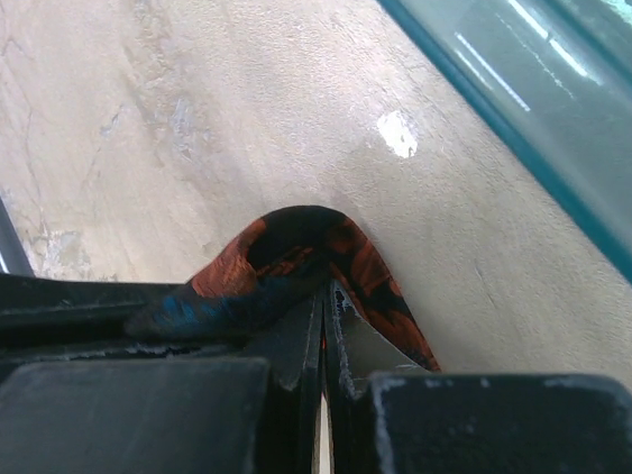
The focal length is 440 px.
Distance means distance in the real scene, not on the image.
### Distance between the point at [237, 99] and the point at [341, 215] please
About 68 millimeters

### camera to the point at [237, 99] distance pls
About 174 millimeters

### whats closer to the camera the point at [443, 324] or the point at [207, 143]
The point at [443, 324]

### The point at [529, 239] nearer to the lens than the point at [341, 215]?
Yep

### Tell me the distance between the camera and the point at [575, 233].
About 115 millimeters

### Find the depth of the point at [422, 254].
About 140 millimeters

